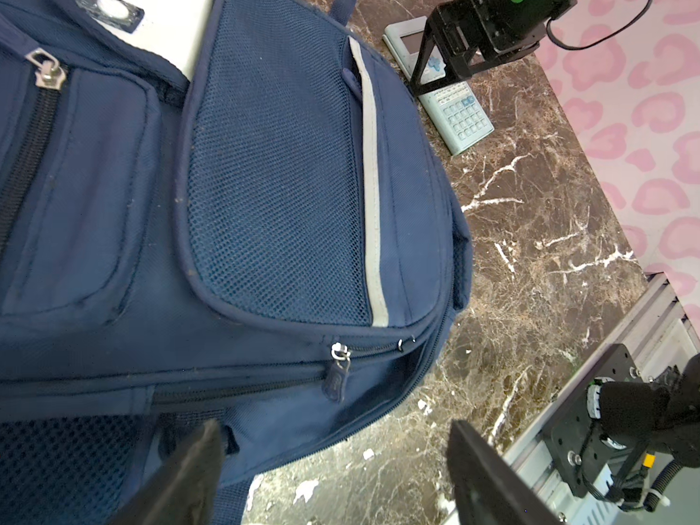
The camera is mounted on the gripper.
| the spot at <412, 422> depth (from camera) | 28.8 centimeters |
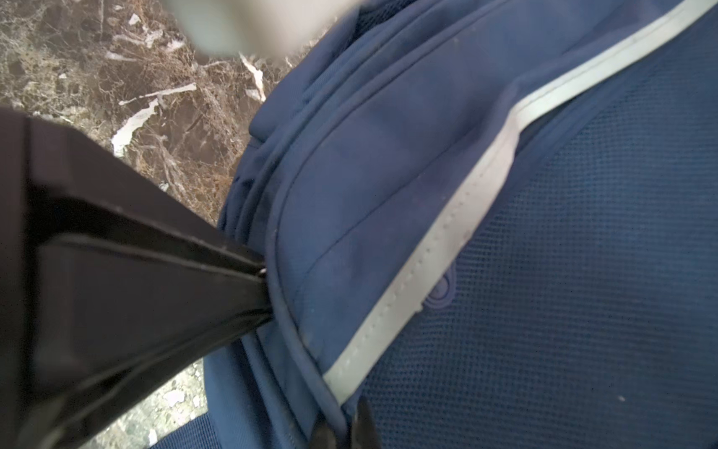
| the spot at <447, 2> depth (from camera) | 12.1 centimeters |
